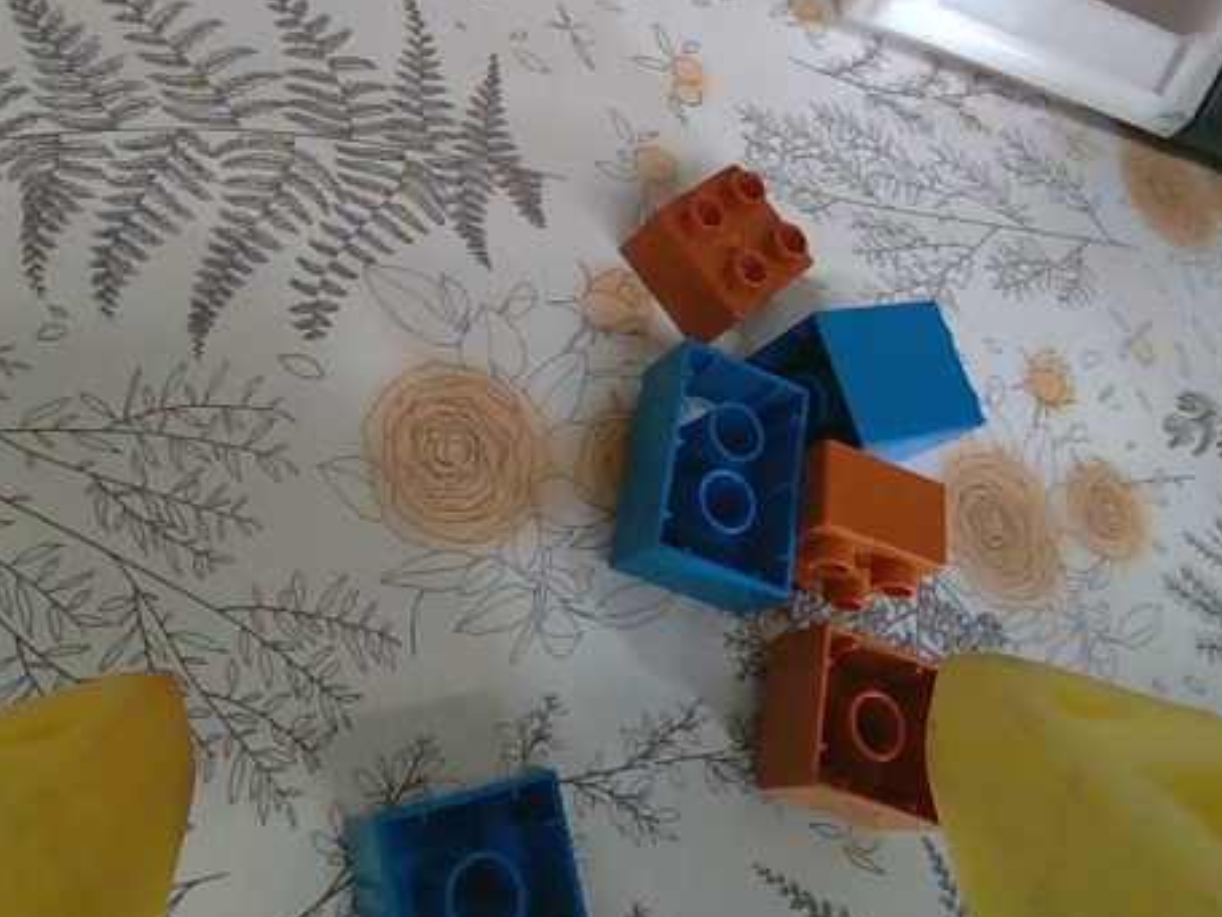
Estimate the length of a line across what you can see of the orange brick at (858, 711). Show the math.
Physical size ≈ 3.3 cm
Edges: (839, 810), (872, 641)
Apparent size = √((872 - 839)² + (810 - 641)²) = 172 px
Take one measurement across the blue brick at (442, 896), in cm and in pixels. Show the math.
Physical size ≈ 3.5 cm
Edges: (360, 913), (576, 870)
Apparent size = √((576 - 360)² + (913 - 870)²) = 220 px
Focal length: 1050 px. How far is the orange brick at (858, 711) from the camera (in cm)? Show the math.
Distance = focal length · physical size / apparent size = 1050 · 3.3 / 172 = 20.1 cm
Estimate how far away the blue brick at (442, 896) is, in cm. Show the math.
Distance = focal length · physical size / apparent size = 1050 · 3.5 / 220 = 16.7 cm
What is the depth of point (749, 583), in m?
0.203
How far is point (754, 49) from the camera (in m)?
0.307
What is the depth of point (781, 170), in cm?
29.0
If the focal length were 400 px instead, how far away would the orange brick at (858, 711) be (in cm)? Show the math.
Distance = focal length · physical size / apparent size = 400 · 3.3 / 172 = 7.7 cm
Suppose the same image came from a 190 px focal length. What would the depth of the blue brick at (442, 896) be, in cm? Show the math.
Distance = focal length · physical size / apparent size = 190 · 3.5 / 220 = 3.0 cm
